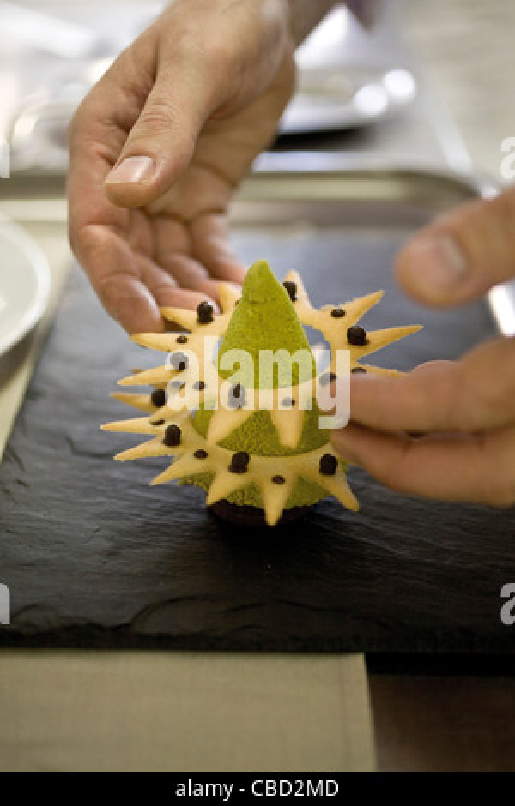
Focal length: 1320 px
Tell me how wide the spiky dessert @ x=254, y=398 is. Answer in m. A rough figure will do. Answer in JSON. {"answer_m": 0.09}
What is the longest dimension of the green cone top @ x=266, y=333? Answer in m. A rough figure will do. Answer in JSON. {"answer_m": 0.04}
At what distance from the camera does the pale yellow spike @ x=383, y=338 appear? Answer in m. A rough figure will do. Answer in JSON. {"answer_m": 0.41}
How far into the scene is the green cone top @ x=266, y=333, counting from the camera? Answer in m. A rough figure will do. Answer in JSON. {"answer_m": 0.40}
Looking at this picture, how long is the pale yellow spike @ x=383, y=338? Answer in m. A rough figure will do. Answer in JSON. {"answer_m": 0.02}
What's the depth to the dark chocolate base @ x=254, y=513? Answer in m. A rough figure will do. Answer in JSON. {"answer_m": 0.43}
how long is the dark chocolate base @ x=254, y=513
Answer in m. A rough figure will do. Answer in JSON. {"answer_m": 0.03}
